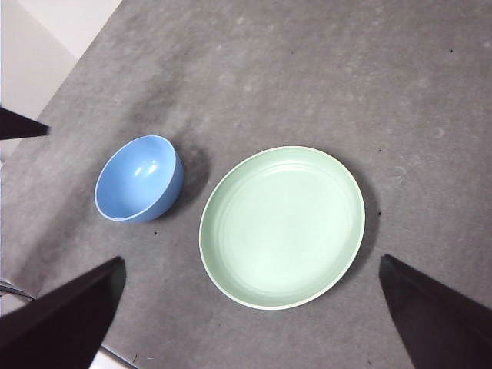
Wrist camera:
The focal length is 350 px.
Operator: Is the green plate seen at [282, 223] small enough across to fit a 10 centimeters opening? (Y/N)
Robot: N.
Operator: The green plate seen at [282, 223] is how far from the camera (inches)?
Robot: It's roughly 16.2 inches from the lens.
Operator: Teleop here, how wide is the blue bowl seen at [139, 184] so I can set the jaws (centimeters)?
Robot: About 13.3 centimeters.
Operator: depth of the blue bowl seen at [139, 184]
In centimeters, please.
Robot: Close to 53.3 centimeters.
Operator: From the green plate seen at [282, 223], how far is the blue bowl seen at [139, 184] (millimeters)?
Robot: About 246 millimeters, straight-line.
